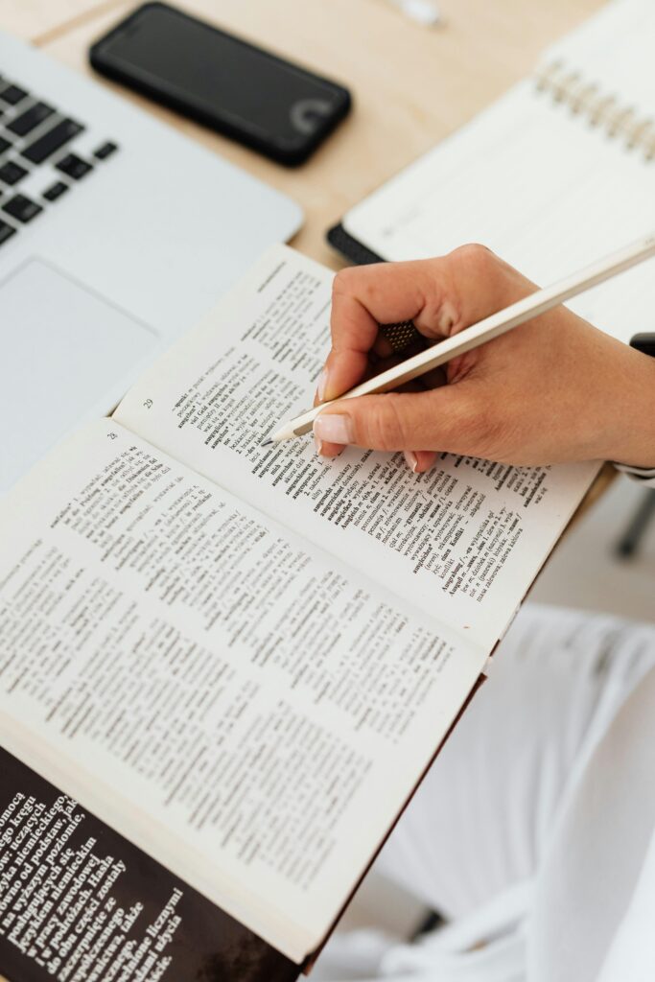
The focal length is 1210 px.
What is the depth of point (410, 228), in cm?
62.7
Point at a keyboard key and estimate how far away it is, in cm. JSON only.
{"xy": [51, 140], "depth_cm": 61.9}
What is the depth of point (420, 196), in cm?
63.7
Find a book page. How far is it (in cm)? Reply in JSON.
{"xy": [352, 494], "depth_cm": 53.9}
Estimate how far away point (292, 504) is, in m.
0.531
